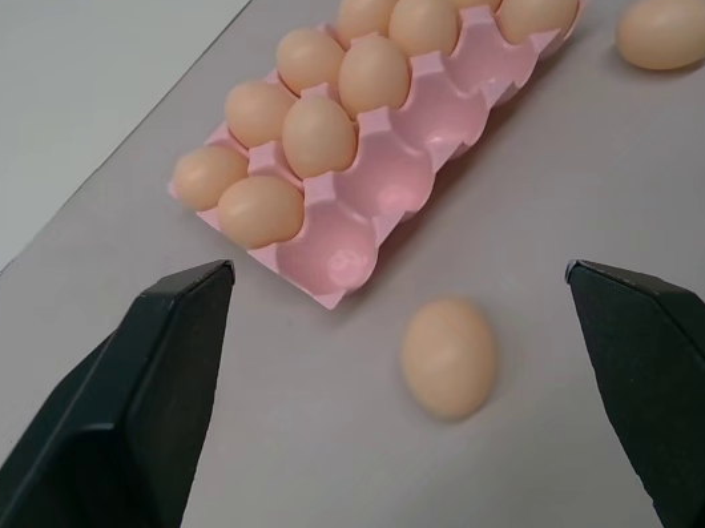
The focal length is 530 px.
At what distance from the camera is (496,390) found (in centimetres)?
21.5

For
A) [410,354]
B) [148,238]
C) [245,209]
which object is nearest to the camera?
[410,354]

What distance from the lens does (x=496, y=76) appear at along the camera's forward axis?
278 mm

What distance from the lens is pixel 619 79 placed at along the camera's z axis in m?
0.273

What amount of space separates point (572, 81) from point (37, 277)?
339 mm

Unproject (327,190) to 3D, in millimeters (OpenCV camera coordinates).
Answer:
(-12, -36, 254)

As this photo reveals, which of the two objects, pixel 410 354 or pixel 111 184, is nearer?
pixel 410 354

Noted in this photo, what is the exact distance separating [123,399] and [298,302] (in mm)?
204

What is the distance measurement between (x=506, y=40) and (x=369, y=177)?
11.0 centimetres

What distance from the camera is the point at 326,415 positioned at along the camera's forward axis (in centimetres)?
23.0

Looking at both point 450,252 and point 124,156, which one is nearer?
point 450,252

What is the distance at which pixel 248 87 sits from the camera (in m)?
0.289

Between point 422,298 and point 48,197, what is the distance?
278 millimetres

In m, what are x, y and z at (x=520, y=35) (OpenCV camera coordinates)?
(0.090, -0.122, 0.275)

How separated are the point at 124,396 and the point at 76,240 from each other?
31.2 cm

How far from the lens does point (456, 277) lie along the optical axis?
0.246 meters

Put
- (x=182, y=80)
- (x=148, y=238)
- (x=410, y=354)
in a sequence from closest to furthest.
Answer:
(x=410, y=354)
(x=148, y=238)
(x=182, y=80)

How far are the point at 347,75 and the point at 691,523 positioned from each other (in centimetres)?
25.1

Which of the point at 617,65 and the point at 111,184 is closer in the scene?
the point at 617,65

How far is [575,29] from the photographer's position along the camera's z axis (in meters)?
0.299

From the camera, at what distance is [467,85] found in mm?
279

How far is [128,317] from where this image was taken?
72mm

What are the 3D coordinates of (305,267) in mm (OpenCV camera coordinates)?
(-23, 2, 257)
